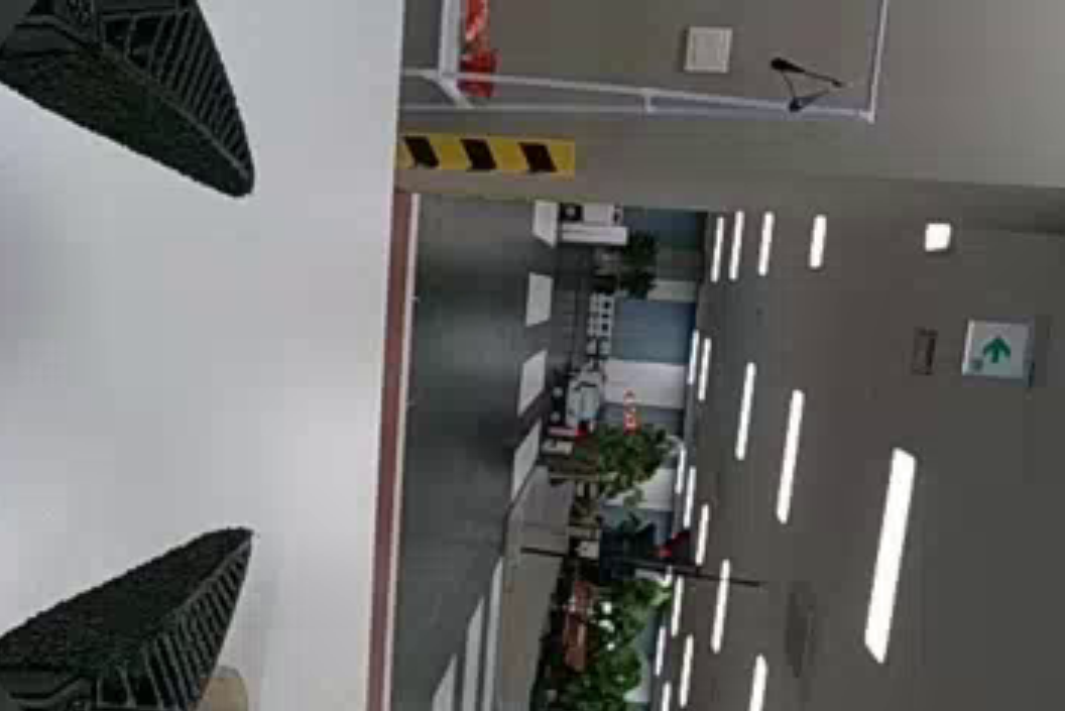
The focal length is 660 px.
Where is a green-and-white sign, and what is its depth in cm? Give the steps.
Pixel: (996, 352)
Edges: (967, 346), (1027, 352)
Size in the image = √((1027 - 967)² + (352 - 346)²) = 60 px
Physical size ≈ 23.1 cm
Depth = focal length · physical size / size in the image = 660 · 23.1 / 60 = 254.1 cm
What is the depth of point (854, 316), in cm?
492.0
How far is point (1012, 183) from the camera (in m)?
1.791
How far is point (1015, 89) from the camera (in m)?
1.771
